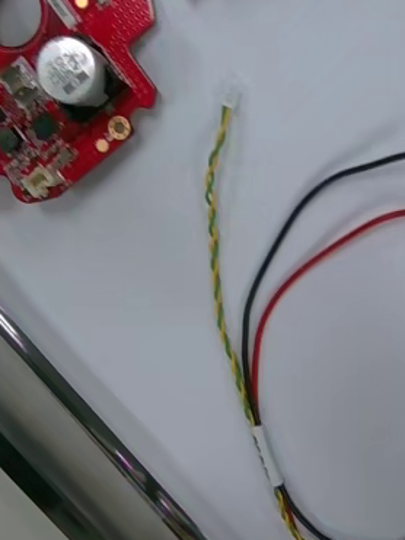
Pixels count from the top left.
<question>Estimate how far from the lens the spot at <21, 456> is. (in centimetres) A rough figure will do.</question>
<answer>18 cm</answer>
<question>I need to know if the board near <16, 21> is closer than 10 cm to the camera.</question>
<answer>No</answer>
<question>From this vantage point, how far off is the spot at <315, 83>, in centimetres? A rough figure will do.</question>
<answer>16 cm</answer>
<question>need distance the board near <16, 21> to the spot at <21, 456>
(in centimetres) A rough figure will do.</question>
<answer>13 cm</answer>
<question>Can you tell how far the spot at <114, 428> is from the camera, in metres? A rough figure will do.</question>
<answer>0.20 m</answer>
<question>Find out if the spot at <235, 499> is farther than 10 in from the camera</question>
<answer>No</answer>
